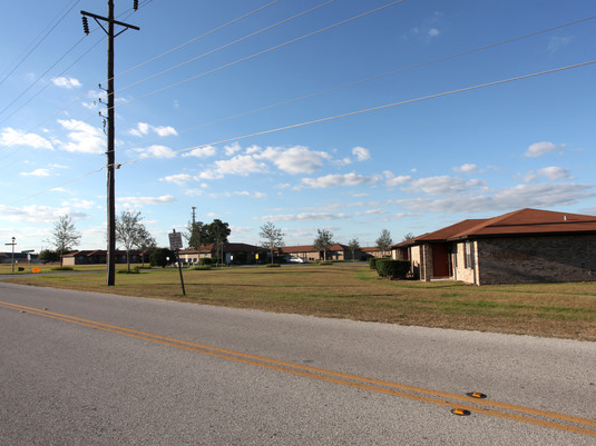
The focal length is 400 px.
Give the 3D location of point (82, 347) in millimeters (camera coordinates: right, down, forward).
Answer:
(-3775, 2204, 7330)

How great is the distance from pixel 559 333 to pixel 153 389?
7.12 m

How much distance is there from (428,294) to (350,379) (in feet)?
37.9

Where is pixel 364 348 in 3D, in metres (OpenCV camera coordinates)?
(1.11, 2.08, 6.61)

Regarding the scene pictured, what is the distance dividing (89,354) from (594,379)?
7278mm

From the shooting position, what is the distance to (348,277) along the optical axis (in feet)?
97.9

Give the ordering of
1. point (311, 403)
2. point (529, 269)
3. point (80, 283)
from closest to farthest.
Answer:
1. point (311, 403)
2. point (529, 269)
3. point (80, 283)

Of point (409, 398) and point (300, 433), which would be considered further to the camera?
point (409, 398)

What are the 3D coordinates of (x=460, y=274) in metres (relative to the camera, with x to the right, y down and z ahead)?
(9.36, 2.96, 22.79)

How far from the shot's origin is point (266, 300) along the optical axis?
14033 mm

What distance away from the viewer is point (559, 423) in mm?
3537

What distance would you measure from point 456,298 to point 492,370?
30.1 ft

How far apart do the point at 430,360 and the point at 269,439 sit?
3.12 metres

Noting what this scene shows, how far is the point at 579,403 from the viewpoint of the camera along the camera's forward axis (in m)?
3.98

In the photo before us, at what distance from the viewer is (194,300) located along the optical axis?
579 inches

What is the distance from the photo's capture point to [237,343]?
7.27 metres

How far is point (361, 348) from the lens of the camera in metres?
6.62

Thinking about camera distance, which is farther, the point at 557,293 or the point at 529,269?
the point at 529,269

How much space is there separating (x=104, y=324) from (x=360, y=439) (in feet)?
27.0

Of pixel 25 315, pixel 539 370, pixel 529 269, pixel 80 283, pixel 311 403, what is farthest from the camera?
pixel 80 283

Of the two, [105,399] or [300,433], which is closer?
[300,433]

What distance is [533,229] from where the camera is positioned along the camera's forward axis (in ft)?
64.9

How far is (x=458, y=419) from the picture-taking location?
3672 mm
